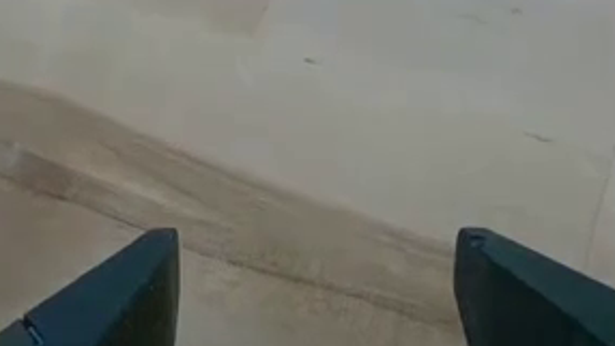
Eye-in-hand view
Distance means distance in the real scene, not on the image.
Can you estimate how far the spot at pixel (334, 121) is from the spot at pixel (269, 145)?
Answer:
0.6 inches.
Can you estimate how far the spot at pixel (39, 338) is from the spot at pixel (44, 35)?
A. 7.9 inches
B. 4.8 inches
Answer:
B
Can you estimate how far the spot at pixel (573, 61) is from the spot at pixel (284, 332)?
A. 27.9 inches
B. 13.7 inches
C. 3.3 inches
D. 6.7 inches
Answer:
C
